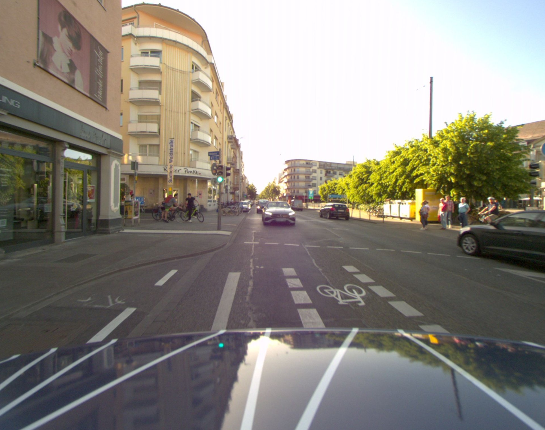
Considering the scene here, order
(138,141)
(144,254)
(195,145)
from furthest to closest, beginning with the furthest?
(195,145) > (138,141) > (144,254)

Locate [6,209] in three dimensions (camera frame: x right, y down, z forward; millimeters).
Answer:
(-6481, -130, 5909)

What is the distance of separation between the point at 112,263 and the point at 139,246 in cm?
210

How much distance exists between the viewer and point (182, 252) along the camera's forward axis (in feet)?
25.0

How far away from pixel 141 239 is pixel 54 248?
8.57ft

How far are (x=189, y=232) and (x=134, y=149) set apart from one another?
1704 centimetres

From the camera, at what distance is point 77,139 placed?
7.64m

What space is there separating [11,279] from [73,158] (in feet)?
18.5

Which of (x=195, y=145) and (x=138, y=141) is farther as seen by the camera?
(x=195, y=145)

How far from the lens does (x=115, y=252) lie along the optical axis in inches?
285

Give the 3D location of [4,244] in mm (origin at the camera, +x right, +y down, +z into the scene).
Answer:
(-6538, 701, 5972)

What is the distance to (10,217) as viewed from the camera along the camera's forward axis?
239 inches

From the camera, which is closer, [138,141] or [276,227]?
[276,227]

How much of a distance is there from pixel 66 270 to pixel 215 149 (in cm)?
2924

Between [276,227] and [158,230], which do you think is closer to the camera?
[158,230]

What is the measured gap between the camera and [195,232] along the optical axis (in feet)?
40.0

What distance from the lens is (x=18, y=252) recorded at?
6263mm

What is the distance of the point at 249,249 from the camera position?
8526 mm

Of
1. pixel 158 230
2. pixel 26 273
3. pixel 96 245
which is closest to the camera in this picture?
pixel 26 273

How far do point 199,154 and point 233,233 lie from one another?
19341 millimetres

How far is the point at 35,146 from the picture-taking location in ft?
22.0

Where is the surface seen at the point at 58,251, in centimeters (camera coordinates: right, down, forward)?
(-616, 101, 708)

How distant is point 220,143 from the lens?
3679cm
